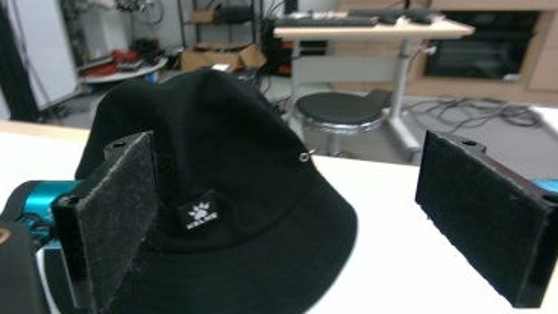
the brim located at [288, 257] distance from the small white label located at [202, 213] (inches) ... 3.2
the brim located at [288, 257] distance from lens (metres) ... 0.271
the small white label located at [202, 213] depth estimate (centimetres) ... 25.3
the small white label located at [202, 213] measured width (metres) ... 0.028
